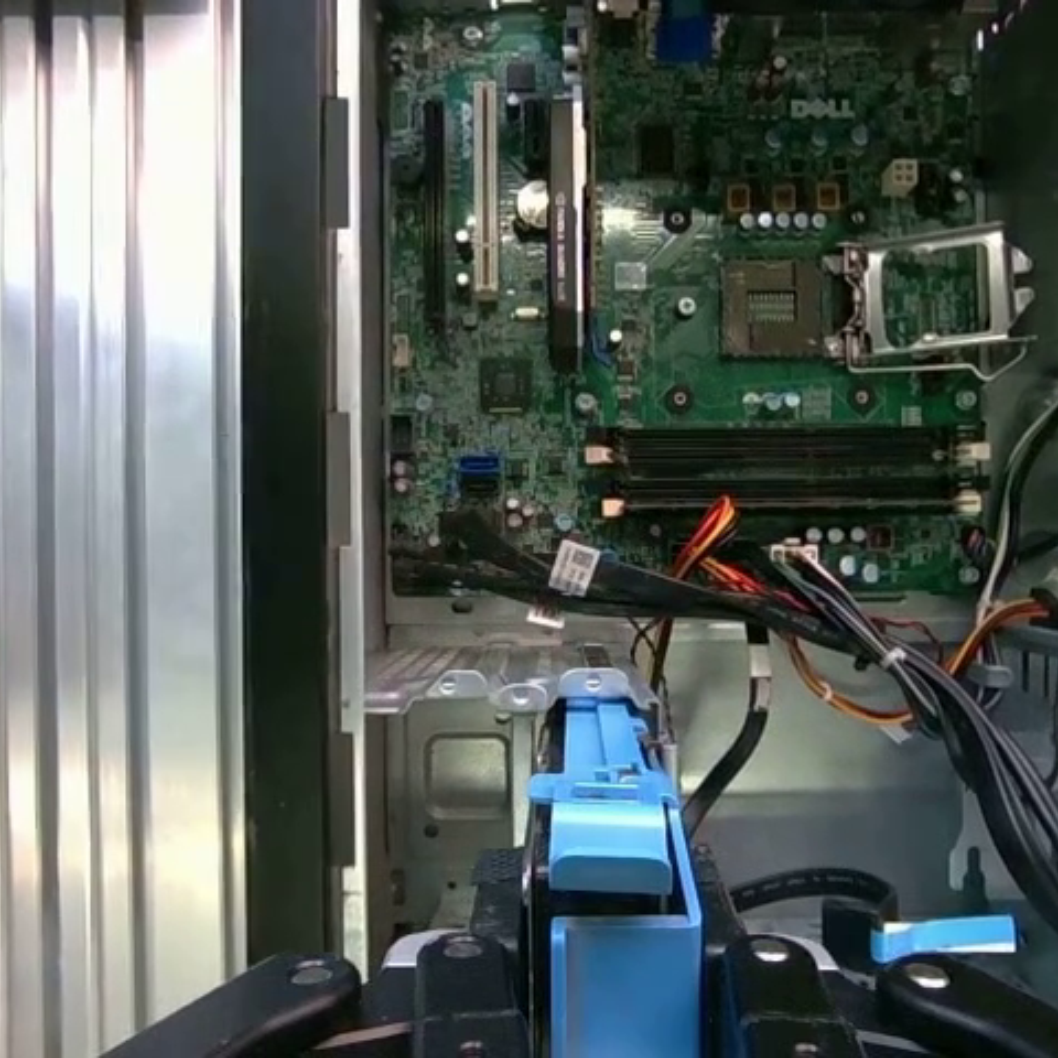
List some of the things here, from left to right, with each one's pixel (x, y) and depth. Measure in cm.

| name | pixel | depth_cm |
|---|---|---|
| blue plastic latch | [607, 818] | 13.1 |
| green motherboard | [616, 298] | 36.0 |
| blue plastic latch | [622, 986] | 11.8 |
| black round object | [677, 219] | 36.1 |
| black cable bundle | [728, 768] | 32.2 |
| black cable bundle | [860, 887] | 24.0 |
| blue plastic latch | [891, 942] | 19.0 |

